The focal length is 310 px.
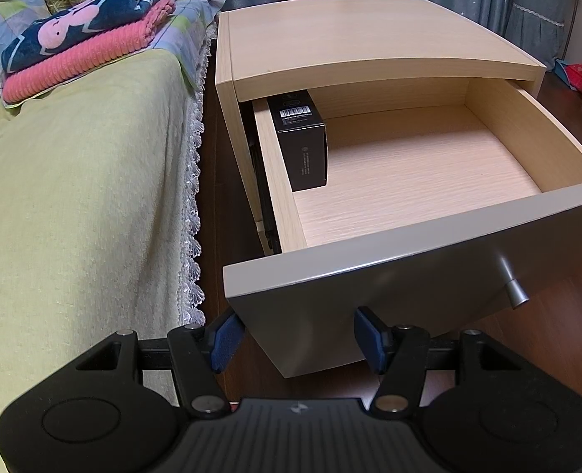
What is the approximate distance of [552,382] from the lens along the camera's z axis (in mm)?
50

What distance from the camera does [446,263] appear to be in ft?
0.40

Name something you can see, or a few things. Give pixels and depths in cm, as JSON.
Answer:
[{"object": "cylindrical metal knob", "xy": [513, 284], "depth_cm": 14.9}, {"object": "matte black rectangular box", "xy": [302, 142], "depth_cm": 27.6}, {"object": "yellow-green woven cover", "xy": [70, 184], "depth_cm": 29.2}, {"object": "pale wood-grain nightstand", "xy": [367, 38], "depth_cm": 27.9}]

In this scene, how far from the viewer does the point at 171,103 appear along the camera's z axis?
0.56 meters

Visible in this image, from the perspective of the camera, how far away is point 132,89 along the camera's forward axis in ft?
1.42

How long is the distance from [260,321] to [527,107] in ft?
1.26

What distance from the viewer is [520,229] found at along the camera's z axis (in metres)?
0.11

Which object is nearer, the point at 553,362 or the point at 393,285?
the point at 393,285

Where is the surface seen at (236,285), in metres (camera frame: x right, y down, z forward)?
(-0.021, 0.018, 0.116)

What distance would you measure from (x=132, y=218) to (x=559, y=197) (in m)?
0.39

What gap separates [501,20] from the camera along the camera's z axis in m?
1.25

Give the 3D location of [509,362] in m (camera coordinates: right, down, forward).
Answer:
(0.062, 0.036, 0.067)

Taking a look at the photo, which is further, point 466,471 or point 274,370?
point 274,370

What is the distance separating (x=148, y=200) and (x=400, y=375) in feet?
1.26

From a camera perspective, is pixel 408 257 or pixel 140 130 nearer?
pixel 408 257

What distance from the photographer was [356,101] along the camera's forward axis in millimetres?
388

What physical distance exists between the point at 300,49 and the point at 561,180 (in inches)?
12.71

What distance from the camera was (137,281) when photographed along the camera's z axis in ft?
1.07
